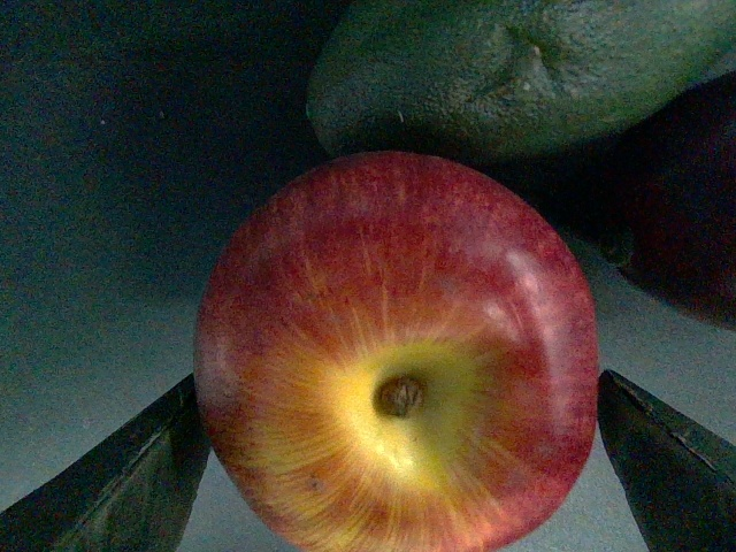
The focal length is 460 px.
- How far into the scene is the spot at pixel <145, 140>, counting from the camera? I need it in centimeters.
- 13.0 centimeters
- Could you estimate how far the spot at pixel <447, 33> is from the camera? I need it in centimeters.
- 7.8 centimeters
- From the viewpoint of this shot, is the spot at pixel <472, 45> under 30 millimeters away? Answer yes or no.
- no
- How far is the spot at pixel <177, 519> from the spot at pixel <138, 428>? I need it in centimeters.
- 2.0 centimeters
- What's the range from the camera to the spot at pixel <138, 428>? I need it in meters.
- 0.076 meters
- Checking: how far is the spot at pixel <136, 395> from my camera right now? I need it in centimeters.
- 14.0 centimeters
